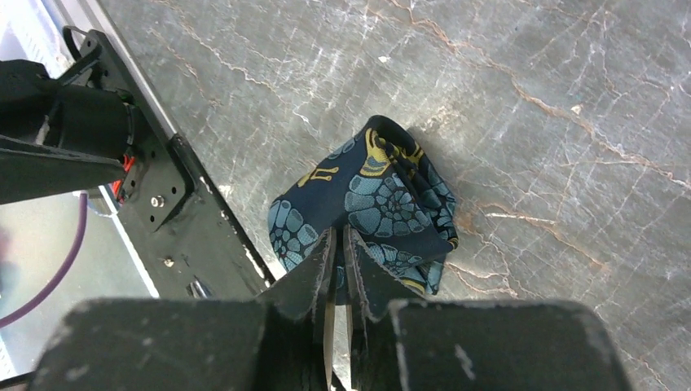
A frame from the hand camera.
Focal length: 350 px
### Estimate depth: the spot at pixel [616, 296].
16.6 centimeters

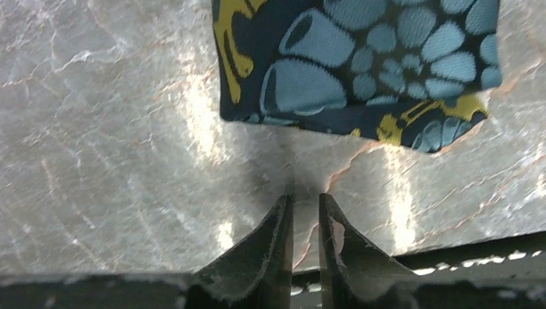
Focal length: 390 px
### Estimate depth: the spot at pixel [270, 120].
8.9 centimeters

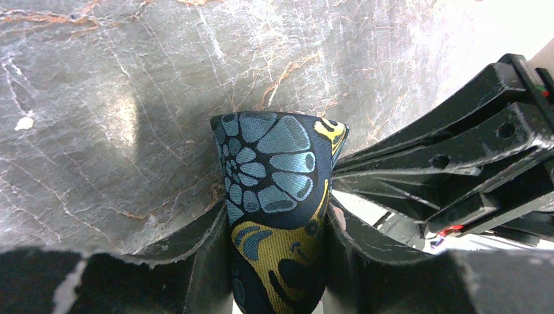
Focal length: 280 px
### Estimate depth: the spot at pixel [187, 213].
13.9 centimeters

